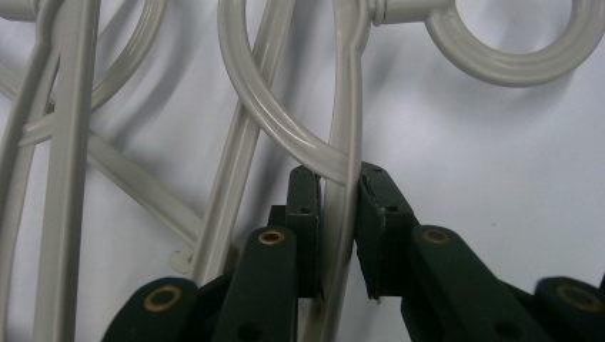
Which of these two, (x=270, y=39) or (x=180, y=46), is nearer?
(x=270, y=39)

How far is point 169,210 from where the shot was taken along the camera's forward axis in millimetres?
116

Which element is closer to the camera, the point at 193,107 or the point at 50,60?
the point at 50,60

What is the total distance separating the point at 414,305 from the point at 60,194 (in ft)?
0.301

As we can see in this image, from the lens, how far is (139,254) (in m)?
0.127

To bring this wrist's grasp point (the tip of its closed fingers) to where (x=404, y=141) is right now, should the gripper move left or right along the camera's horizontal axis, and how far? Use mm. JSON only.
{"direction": "right", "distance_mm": 31}

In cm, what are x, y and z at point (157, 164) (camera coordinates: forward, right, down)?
(13.5, -6.4, -0.3)

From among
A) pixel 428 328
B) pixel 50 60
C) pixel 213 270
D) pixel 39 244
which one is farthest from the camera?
pixel 39 244

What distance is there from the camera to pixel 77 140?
0.271 feet

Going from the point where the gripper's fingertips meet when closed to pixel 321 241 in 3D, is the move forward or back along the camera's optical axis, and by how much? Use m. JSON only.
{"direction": "back", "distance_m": 0.025}

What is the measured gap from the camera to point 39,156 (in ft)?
0.442

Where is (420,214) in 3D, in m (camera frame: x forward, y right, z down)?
(0.117, 0.044, 0.016)

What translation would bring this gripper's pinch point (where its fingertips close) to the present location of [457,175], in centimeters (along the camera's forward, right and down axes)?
(0.5, 5.0, -0.6)

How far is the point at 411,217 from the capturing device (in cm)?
7.3

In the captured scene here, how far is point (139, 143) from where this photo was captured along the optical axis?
13.9 centimetres

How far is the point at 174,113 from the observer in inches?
5.52

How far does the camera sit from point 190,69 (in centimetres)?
14.5

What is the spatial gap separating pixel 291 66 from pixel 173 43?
0.199ft

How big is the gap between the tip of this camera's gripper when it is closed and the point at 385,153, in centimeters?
3.0

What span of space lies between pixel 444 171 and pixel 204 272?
0.305 ft

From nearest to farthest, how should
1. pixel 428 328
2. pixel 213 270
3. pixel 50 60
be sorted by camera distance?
pixel 428 328, pixel 213 270, pixel 50 60

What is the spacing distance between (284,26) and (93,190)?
10.9 centimetres

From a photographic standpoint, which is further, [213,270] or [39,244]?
[39,244]

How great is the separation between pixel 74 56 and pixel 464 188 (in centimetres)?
13.4

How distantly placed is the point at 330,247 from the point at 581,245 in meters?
0.092

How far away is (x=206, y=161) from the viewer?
0.436 feet

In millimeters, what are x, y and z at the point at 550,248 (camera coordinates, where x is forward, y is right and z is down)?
(109, 87, 28)
